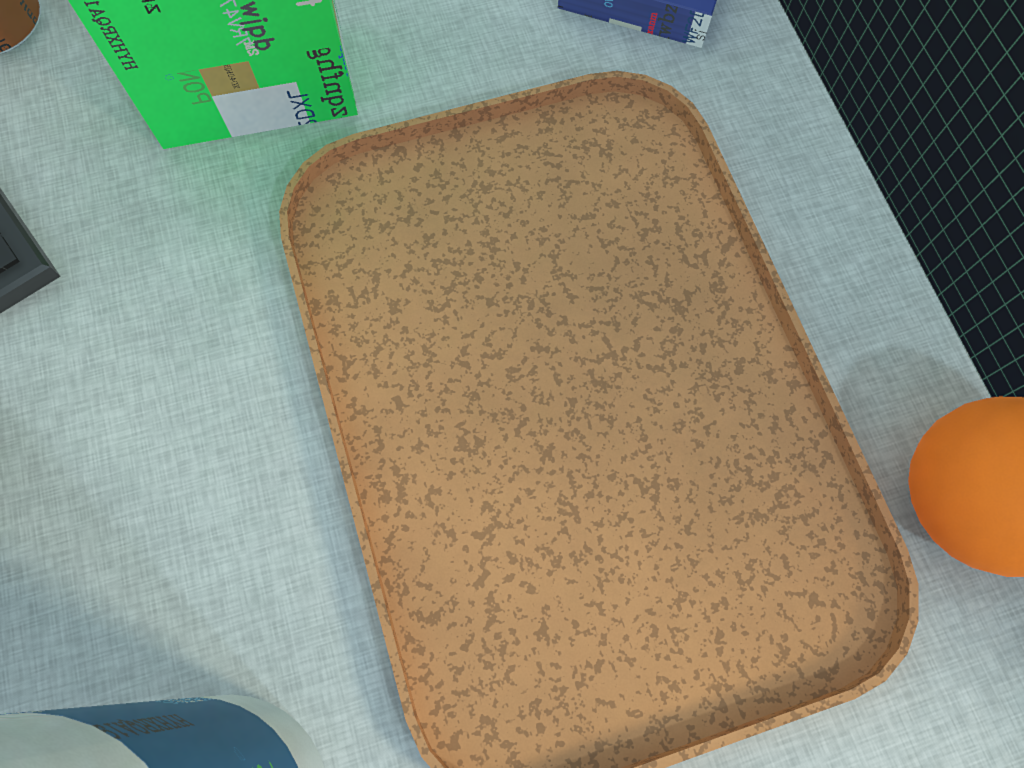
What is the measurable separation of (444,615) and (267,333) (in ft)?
0.512

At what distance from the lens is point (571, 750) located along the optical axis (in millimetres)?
331

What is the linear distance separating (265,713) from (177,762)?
0.367 ft

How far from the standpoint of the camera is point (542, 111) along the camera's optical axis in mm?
432

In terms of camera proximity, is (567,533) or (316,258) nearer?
(567,533)

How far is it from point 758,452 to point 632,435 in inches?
2.26

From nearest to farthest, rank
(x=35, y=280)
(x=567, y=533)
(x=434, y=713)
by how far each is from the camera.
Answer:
(x=434, y=713), (x=567, y=533), (x=35, y=280)

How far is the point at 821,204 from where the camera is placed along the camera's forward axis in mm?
420

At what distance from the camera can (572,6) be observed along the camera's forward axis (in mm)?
452

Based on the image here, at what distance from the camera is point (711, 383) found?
38.3 cm

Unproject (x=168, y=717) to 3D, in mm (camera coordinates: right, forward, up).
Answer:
(-97, 233, -94)

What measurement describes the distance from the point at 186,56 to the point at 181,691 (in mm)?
275

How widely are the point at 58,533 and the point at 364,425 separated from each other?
0.457ft

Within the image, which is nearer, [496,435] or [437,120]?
[496,435]

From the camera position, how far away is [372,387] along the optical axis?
380mm

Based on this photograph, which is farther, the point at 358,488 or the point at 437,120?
the point at 437,120

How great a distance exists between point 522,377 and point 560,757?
16.2cm

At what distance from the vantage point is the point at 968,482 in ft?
1.036

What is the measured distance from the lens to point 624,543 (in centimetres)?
35.8

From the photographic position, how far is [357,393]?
0.379 metres

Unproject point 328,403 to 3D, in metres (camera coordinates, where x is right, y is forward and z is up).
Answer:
(-0.081, 0.365, -0.009)

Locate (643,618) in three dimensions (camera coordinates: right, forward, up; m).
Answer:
(0.056, 0.348, -0.099)

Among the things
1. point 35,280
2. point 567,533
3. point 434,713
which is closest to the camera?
point 434,713
